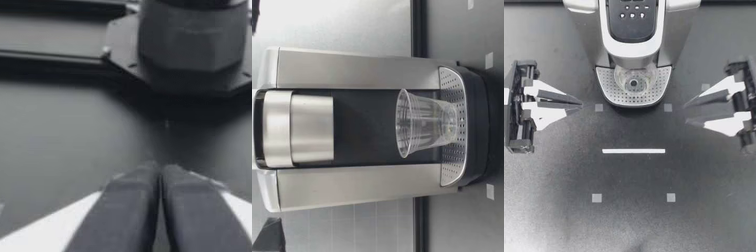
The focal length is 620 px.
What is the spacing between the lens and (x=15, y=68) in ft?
2.252

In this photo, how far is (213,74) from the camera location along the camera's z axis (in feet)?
2.139

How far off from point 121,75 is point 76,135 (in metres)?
0.108

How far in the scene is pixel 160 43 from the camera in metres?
0.653

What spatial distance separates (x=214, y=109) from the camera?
0.637m

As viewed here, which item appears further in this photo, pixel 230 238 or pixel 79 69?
pixel 79 69

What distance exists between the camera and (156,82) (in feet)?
2.085

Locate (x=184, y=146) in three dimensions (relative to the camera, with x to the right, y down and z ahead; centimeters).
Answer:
(5.5, 1.9, 58.5)

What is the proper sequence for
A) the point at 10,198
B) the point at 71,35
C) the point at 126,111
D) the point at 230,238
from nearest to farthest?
the point at 230,238 < the point at 10,198 < the point at 126,111 < the point at 71,35

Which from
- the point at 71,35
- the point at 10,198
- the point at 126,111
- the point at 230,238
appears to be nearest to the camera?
the point at 230,238

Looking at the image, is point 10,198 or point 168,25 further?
point 168,25

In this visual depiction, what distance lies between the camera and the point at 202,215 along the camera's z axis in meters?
0.086

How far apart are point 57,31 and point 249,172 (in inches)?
12.69

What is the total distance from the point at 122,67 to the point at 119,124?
3.06 inches

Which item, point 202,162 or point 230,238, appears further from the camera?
point 202,162

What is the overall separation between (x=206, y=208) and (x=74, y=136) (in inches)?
19.96

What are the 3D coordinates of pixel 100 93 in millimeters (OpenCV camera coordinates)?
(-26, -34, 656)

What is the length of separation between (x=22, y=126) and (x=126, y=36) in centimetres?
17.8

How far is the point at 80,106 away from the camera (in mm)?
634

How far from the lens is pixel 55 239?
0.254 ft

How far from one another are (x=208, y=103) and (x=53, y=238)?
576 mm

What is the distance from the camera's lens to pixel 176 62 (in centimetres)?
65.3

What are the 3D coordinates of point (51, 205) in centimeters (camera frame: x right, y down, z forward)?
(-6.1, 6.6, 51.5)
